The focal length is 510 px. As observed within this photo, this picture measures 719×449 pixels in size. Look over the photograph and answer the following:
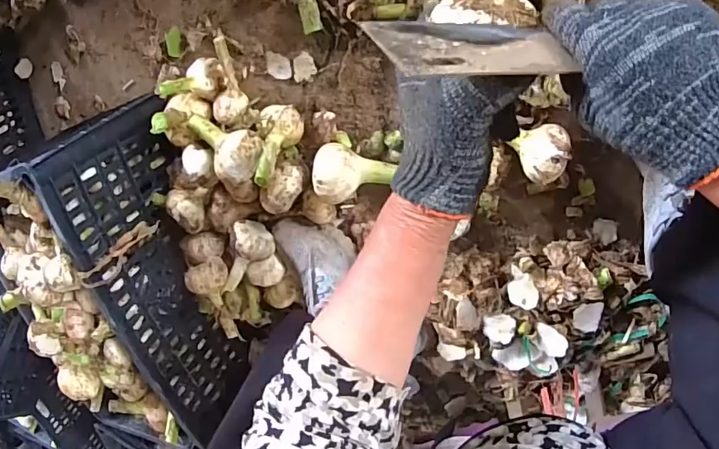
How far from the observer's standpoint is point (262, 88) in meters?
0.569

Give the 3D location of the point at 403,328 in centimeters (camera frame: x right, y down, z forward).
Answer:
(2.5, 6.3, 30.1)

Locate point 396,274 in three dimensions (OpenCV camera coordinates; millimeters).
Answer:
(21, 28, 286)

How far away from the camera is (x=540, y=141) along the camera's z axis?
0.432 meters

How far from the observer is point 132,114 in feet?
1.891

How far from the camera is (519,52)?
208mm

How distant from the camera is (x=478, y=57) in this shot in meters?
0.201

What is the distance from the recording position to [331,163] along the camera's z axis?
0.524 metres

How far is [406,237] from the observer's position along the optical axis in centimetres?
27.9

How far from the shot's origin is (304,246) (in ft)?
1.987

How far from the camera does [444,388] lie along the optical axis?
2.362 feet
